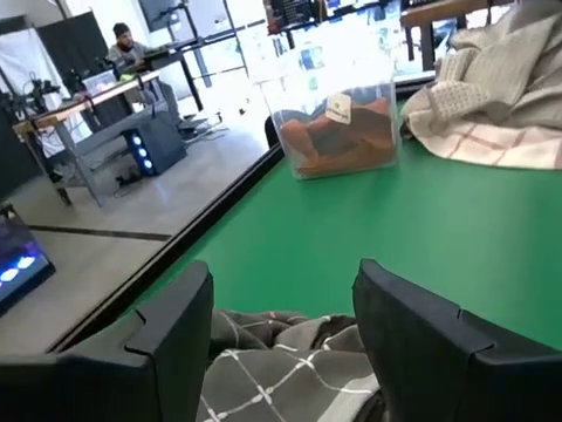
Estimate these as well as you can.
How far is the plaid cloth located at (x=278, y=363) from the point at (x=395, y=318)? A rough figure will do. approximately 6 in
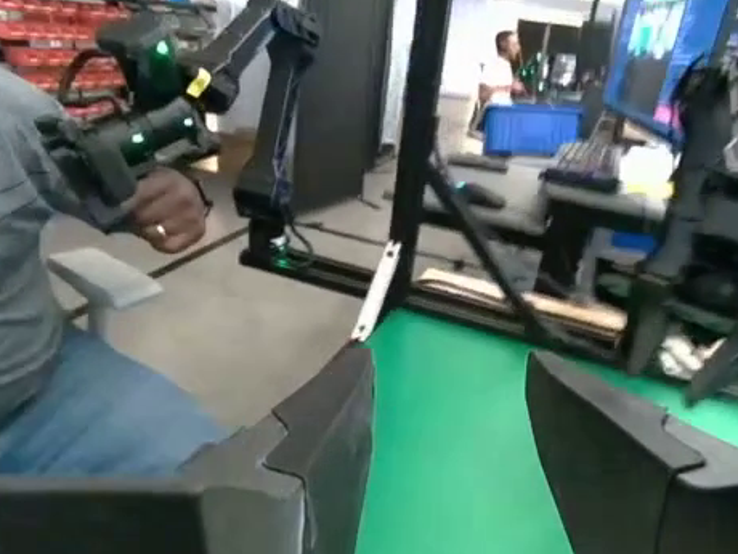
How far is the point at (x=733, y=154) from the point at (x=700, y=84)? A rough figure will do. approximately 6 in
